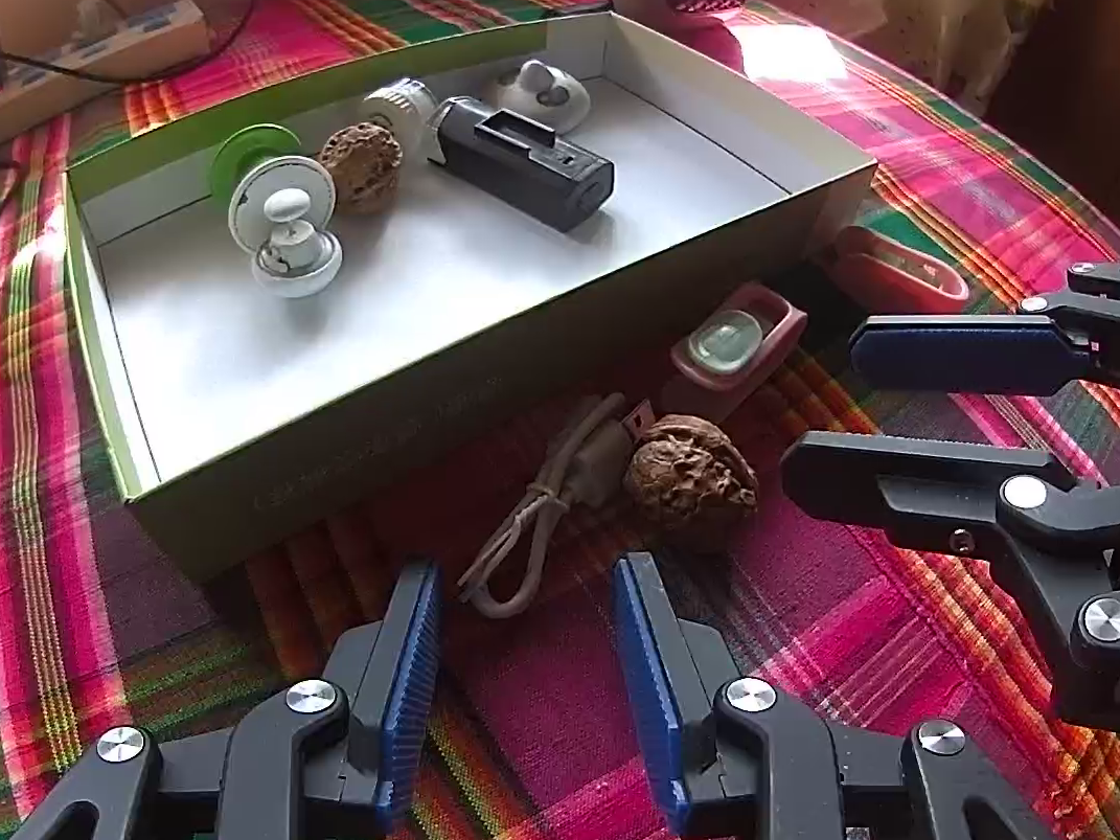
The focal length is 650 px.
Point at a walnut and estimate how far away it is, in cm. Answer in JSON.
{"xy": [691, 479], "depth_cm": 12.2}
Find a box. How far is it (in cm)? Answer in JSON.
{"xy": [250, 412], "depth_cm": 15.2}
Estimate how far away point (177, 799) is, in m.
0.061
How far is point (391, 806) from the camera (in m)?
0.068
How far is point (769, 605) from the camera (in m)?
0.131
